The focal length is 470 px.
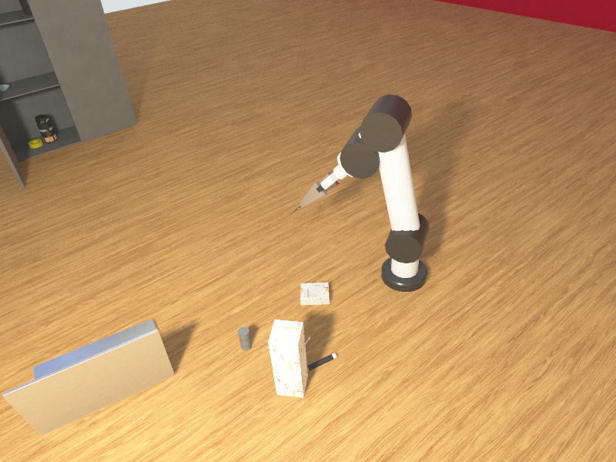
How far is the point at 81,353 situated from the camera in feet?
4.364

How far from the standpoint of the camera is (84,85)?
2.304 meters

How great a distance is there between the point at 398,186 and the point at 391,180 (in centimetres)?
2.6

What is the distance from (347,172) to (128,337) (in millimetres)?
789

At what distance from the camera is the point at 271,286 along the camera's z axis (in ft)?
4.984

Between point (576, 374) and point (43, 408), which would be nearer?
point (43, 408)

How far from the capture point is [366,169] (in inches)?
50.20

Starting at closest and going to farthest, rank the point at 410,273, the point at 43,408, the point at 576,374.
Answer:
the point at 43,408
the point at 576,374
the point at 410,273

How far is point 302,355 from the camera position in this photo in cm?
113.2

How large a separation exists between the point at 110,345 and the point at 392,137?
0.970 meters

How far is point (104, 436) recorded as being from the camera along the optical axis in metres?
1.139

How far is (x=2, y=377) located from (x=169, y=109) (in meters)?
1.788

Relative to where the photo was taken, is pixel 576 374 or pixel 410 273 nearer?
pixel 576 374

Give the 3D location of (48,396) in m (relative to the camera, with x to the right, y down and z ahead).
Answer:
(-0.587, 0.374, 1.070)

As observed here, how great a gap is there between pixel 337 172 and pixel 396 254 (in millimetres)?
297

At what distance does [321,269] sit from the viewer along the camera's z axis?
1567 mm

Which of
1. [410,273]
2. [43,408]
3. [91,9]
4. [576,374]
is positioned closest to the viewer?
[43,408]

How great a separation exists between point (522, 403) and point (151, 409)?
92.0 centimetres

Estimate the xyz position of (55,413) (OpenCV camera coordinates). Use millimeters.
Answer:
(-600, 434, 1120)

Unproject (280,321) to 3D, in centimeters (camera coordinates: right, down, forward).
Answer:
(-6.5, 21.5, 112.2)

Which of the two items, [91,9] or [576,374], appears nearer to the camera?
[576,374]

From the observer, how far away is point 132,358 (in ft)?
3.719

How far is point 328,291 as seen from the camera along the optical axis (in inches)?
56.94
